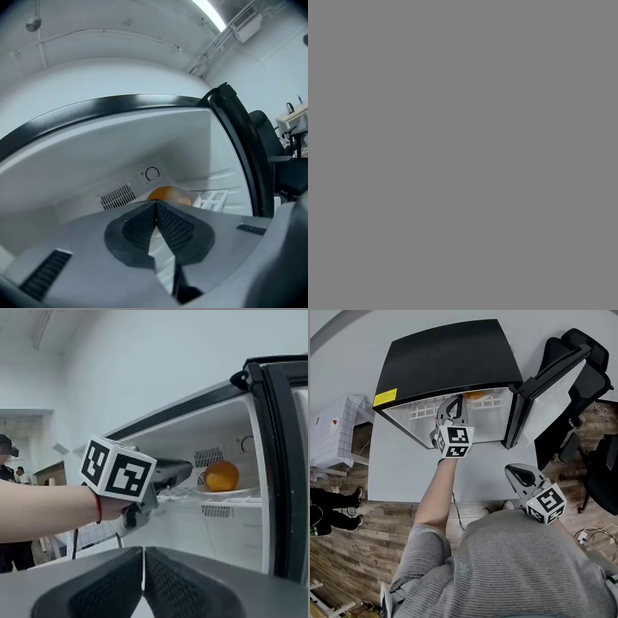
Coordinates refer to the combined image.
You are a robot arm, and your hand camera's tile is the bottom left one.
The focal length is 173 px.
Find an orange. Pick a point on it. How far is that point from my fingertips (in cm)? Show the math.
Where the fingertips would meet: at (130, 545), depth ≈ 10.7 cm
Orange: at (222, 474), depth ≈ 31.7 cm
Forward = object depth - fingertip depth = 31.7 - 10.7 = 21.0 cm
Right of the fingertips ≈ 16.3 cm
Down from the fingertips ≈ -3.1 cm
Straight-line distance = √(forward² + right² + down²) = √(21.0² + 16.3² + (-3.1)²) = 26.8 cm
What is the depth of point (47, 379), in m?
2.37
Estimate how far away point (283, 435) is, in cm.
14.2
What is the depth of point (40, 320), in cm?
190.5
